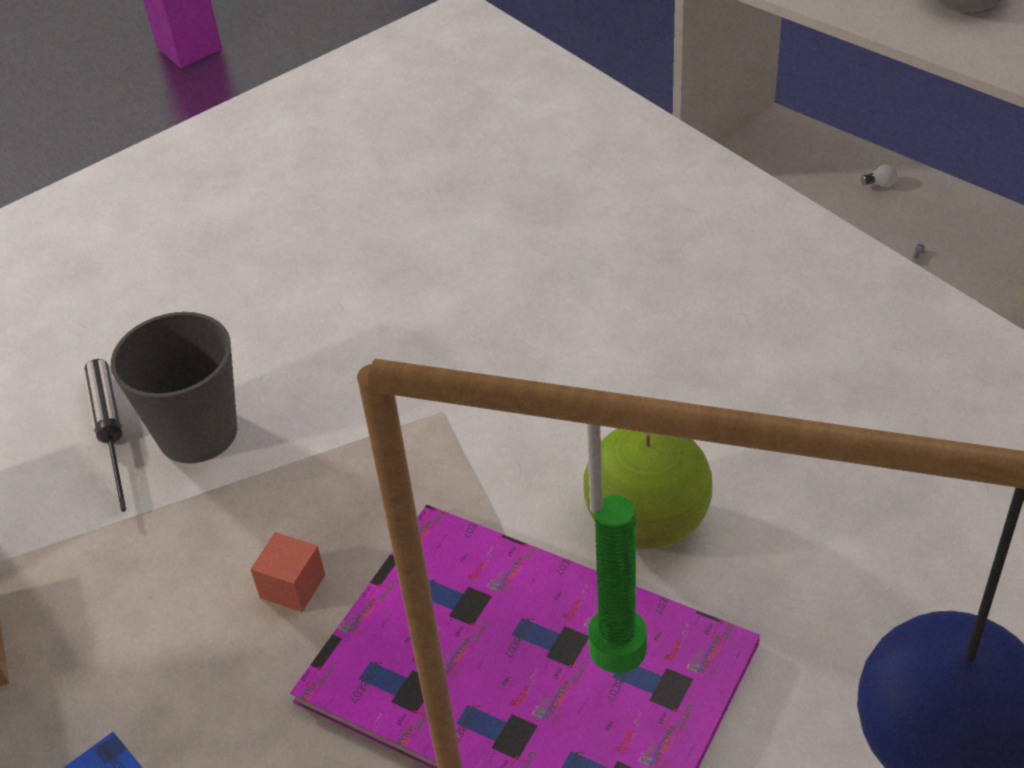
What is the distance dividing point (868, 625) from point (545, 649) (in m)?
0.20

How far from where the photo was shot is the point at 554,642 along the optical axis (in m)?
0.87

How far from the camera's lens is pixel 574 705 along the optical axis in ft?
2.75

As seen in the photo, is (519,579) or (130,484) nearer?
(519,579)

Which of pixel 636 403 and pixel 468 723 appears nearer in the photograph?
pixel 636 403

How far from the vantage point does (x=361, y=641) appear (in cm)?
88.0

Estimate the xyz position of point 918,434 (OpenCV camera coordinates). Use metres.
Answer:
(0.283, 0.035, 0.984)

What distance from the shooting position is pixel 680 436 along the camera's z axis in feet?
1.20

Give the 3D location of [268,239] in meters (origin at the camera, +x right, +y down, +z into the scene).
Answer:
(-0.203, -0.121, 1.178)

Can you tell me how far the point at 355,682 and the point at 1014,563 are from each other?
0.42 m

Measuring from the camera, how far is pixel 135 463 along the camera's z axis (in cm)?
101.3

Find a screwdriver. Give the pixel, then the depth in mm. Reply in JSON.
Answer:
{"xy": [104, 412], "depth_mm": 1022}

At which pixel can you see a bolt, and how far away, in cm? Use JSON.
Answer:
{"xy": [616, 590], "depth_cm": 42.3}

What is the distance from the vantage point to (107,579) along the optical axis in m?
0.94

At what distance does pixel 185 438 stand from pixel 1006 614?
0.56 m

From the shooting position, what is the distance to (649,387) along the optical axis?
103.2cm

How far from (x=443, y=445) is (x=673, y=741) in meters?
0.29

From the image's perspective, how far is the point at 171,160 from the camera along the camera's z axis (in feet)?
4.15
